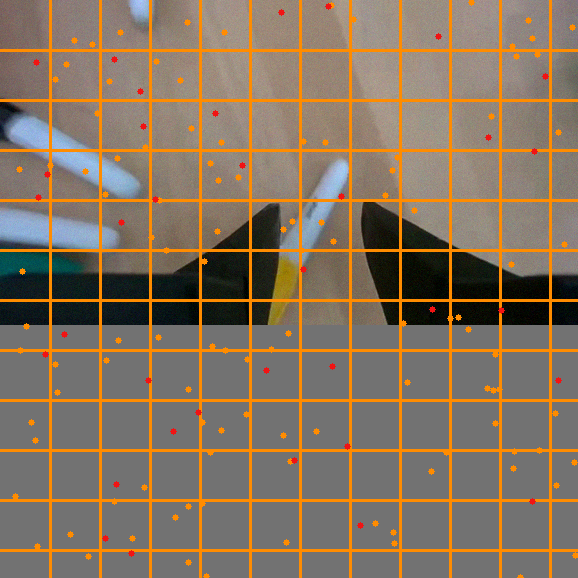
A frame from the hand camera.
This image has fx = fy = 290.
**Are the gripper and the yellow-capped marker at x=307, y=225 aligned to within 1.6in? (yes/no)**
yes

